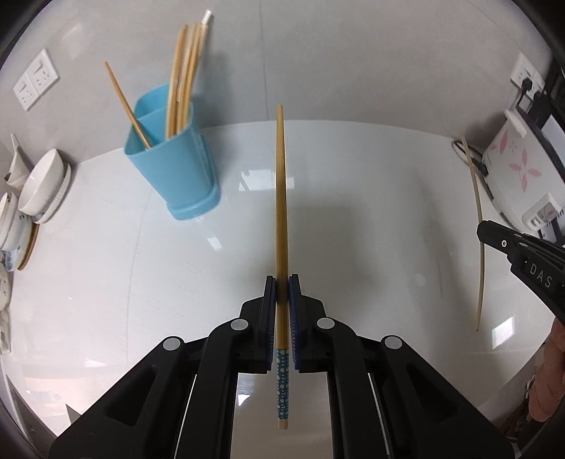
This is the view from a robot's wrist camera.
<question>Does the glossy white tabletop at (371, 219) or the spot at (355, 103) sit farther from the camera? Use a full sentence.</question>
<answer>Out of the glossy white tabletop at (371, 219) and the spot at (355, 103), the one further from the camera is the spot at (355, 103).</answer>
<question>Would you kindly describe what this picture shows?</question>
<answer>A black gripper is over a shiny white surface with chopsticks, a blue cup holding more sticks, and some white dishes at the left, in front of a grey tiled wall.</answer>
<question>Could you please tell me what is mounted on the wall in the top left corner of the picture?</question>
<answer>A white electrical outlet</answer>
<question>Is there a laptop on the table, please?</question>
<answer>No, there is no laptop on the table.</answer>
